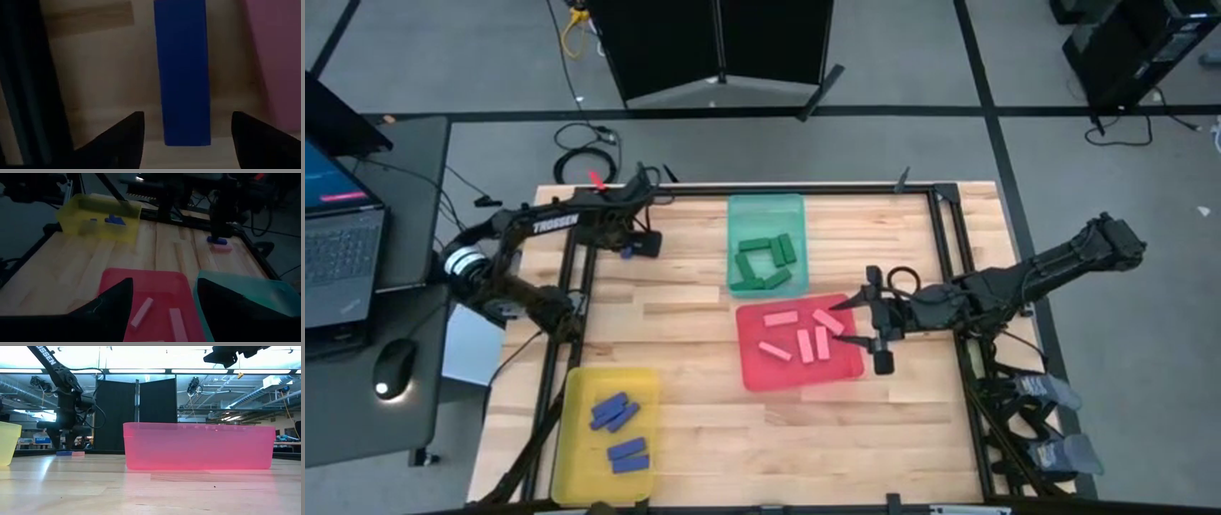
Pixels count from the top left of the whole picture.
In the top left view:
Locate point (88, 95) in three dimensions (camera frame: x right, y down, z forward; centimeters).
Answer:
(-4.0, 0.7, 14.6)

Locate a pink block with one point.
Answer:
(279,49)

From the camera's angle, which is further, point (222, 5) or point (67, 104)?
point (67, 104)

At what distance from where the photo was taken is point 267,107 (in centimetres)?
11.3

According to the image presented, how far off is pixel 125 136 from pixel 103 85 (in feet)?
0.23

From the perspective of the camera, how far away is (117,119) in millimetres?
145

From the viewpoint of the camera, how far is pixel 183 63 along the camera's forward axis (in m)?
0.11

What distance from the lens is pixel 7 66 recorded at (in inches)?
5.44

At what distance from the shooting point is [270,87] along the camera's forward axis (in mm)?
106

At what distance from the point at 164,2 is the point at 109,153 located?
0.250ft

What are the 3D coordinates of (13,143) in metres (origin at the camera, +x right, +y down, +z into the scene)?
(-0.095, 0.041, 0.160)

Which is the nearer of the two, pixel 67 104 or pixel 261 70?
pixel 261 70

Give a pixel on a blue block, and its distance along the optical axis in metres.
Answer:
[182,68], 0.111 metres

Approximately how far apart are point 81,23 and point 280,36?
0.368ft

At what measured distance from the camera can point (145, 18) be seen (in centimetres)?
12.9

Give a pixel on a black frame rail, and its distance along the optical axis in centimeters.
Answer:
(5, 62), 13.8 centimeters

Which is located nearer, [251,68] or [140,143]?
[140,143]

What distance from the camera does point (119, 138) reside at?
76mm

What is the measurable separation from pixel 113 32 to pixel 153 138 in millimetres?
71

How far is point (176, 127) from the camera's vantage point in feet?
0.39
